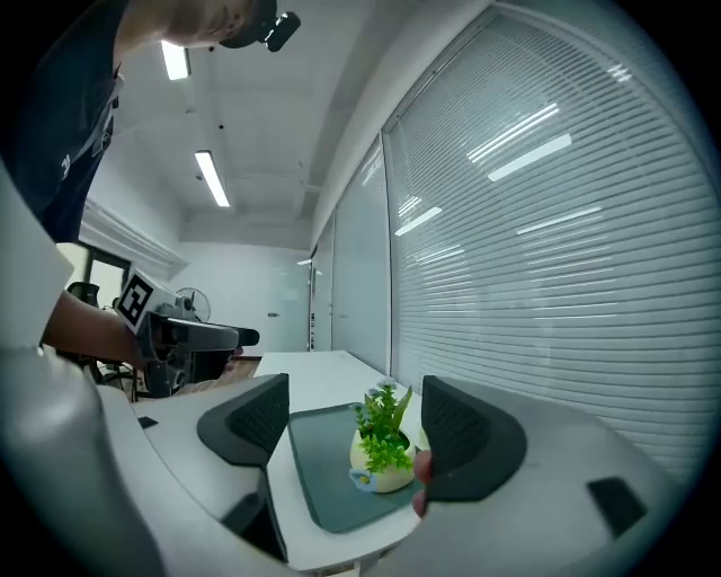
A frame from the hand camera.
* **point (x=359, y=191) depth estimate (meters):** 1.18
* **sensor-to-point (x=337, y=388) distance (meters):** 0.61
* **point (x=310, y=268) range from camera (meters):** 3.35
* **point (x=201, y=314) camera distance (meters):** 2.18
* **deeper of point (x=397, y=239) and point (x=313, y=229):** point (x=313, y=229)
* **point (x=314, y=228) z distance from camera (meters):** 2.94
* **point (x=313, y=229) to point (x=397, y=239) straight line (meters):** 2.74
